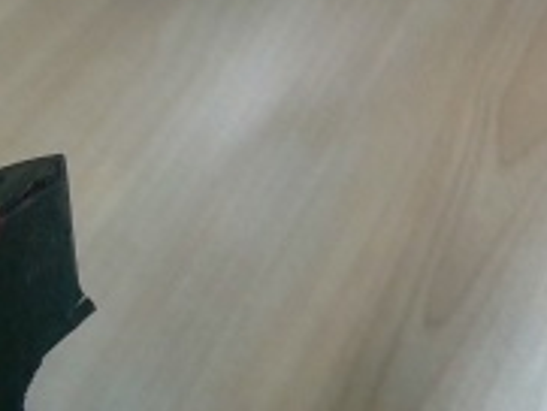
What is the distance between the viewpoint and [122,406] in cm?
18.8

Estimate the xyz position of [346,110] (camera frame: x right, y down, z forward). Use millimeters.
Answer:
(25, -32, 221)

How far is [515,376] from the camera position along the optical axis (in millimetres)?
182

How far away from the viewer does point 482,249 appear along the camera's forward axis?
7.76 inches

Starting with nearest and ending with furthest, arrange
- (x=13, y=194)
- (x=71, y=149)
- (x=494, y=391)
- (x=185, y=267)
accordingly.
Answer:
(x=13, y=194)
(x=494, y=391)
(x=185, y=267)
(x=71, y=149)

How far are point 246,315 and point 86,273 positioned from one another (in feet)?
0.170

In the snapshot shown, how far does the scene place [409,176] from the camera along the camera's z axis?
0.209 meters

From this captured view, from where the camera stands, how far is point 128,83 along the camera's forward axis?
0.233 meters

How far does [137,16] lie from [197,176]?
7.3cm

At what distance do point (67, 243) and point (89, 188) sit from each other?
0.125m

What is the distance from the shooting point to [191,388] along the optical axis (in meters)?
0.189

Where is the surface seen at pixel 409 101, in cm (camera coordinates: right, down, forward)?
(4.6, -3.6, 22.0)

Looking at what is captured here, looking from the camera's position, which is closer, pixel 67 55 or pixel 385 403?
pixel 385 403

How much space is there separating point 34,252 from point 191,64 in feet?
0.519

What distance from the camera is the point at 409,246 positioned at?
0.200 meters

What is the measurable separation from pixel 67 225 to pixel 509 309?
0.452ft

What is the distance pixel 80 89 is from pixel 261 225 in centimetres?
8.5

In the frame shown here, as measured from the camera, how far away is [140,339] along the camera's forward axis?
195mm

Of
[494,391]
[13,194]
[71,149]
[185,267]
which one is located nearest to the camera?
[13,194]

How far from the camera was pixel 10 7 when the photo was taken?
253 mm

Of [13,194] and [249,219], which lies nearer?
[13,194]

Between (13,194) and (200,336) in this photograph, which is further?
(200,336)

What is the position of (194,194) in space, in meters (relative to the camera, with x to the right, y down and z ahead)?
(-0.025, -0.004, 0.213)
